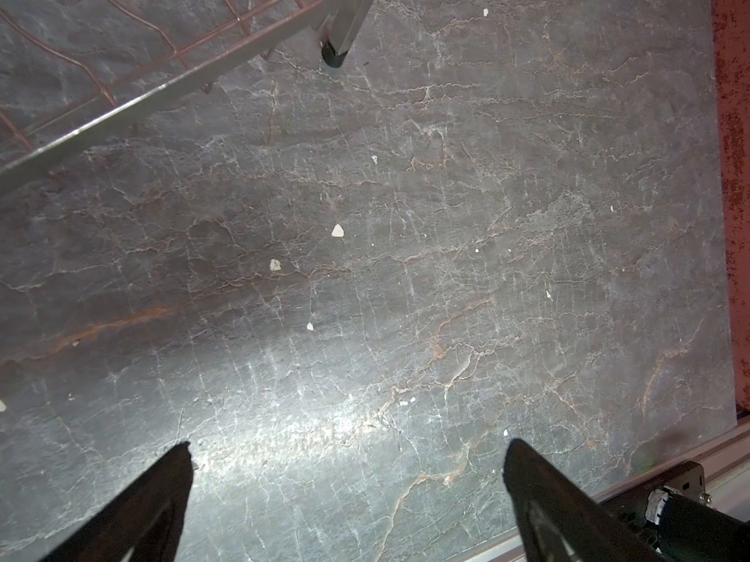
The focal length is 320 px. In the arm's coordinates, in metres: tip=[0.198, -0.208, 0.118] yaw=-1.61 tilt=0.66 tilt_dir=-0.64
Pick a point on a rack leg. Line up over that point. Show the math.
Rack leg: at (334, 55)
Where the gripper would land: (273, 379)
Gap right in the image ≈ 0.037 m
Gap up in the image ≈ 0.201 m
Image right, in the arm's axes = (cos(yaw), sin(yaw)) = (cos(-1.61), sin(-1.61)) = (-0.039, -0.999)
Image up, in the arm's axes = (-sin(yaw), cos(yaw)) = (0.999, -0.039)
Move = gap right × image right + gap up × image up = 0.037 × (-0.039, -0.999) + 0.201 × (0.999, -0.039) = (0.199, -0.045) m
Target = tip + move = (0.198, -0.208) + (0.199, -0.045) = (0.397, -0.253) m
Length of the move = √(0.199² + (-0.045)²) = 0.204 m
Lined up before the move (within 0.02 m)? 0.204 ≥ 0.02, so no
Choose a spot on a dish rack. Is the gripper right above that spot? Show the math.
Dish rack: at (6, 158)
Where the gripper would land: (273, 379)
Gap right in the image ≈ -0.128 m
Gap up in the image ≈ 0.110 m
Image right, in the arm's axes = (cos(yaw), sin(yaw)) = (cos(-1.61), sin(-1.61)) = (-0.039, -0.999)
Image up, in the arm's axes = (-sin(yaw), cos(yaw)) = (0.999, -0.039)
Move = gap right × image right + gap up × image up = -0.128 × (-0.039, -0.999) + 0.110 × (0.999, -0.039) = (0.115, 0.124) m
Target = tip + move = (0.198, -0.208) + (0.115, 0.124) = (0.313, -0.084) m
Length of the move = √(0.115² + 0.124²) = 0.169 m
Lined up (within 0.02 m)? 0.169 ≥ 0.02, so no
